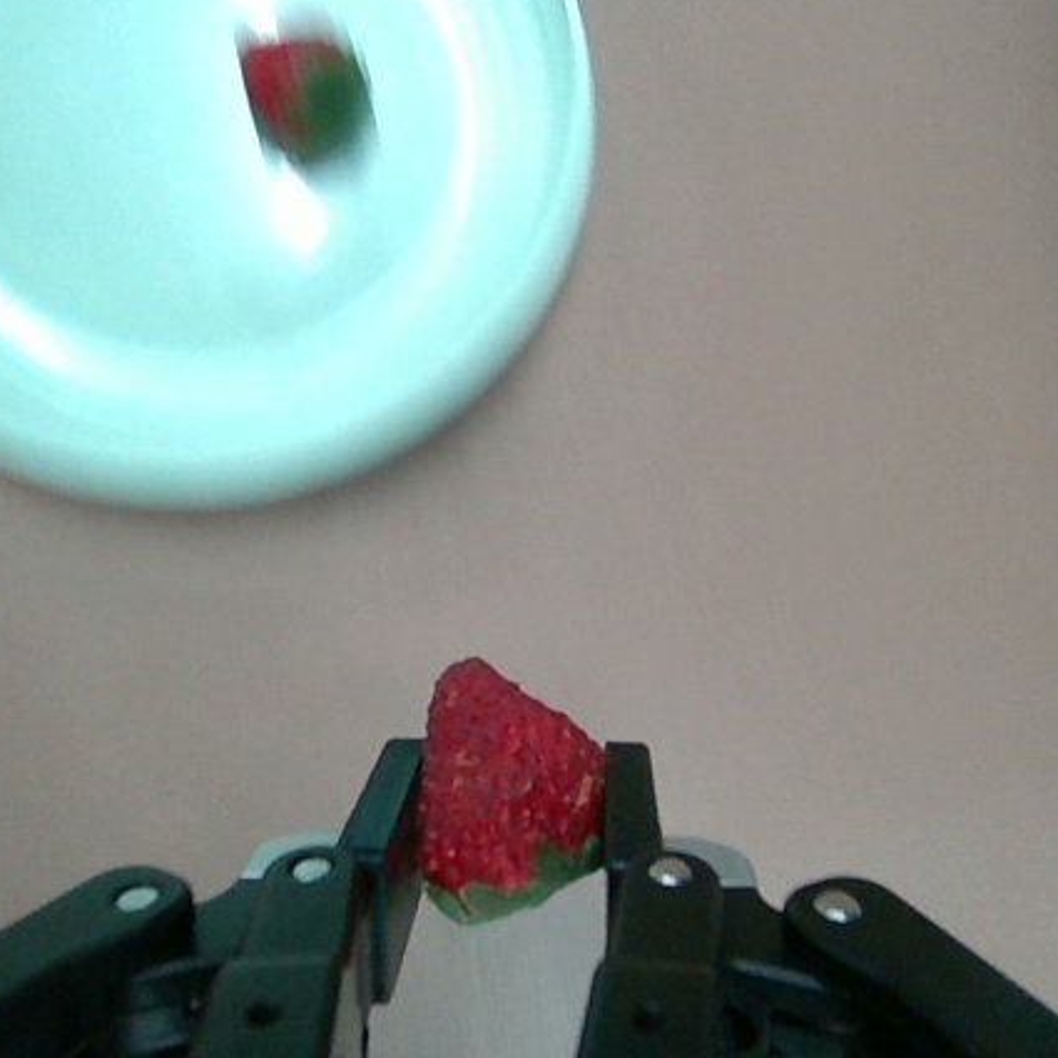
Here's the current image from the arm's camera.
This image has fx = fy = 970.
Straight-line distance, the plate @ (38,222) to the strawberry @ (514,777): 192 mm.
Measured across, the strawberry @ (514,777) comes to 26 mm.
